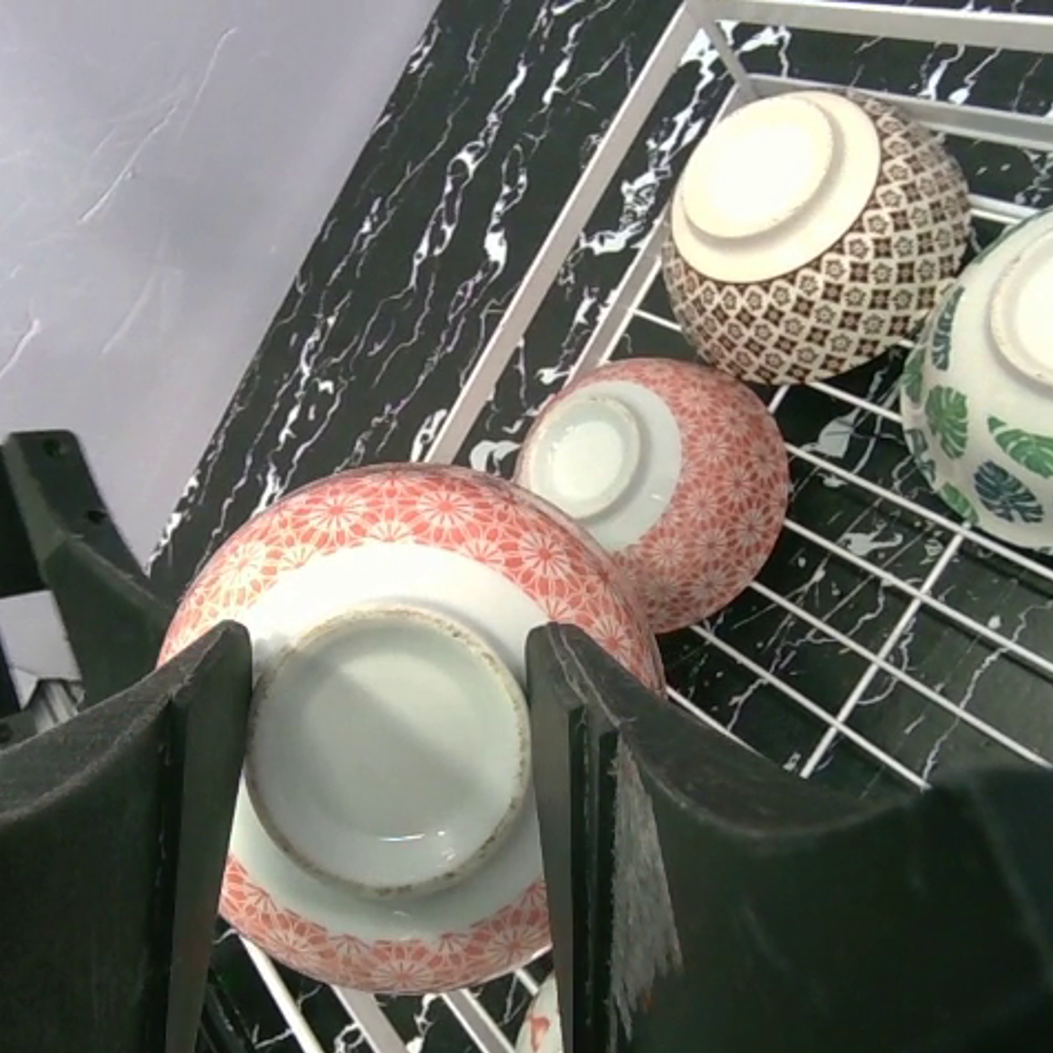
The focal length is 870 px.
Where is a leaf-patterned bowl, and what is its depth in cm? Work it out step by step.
Position in the image: (1025, 388)
Edges: (1025, 222), (1025, 547)
Size in pixels = 547 - 222 = 325 px
Physical size ≈ 10.0 cm
Depth = focal length × physical size / size in pixels = 870 × 10.0 / 325 = 26.8 cm
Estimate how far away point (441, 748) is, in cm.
14.4
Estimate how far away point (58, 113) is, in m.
0.536
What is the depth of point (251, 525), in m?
0.172
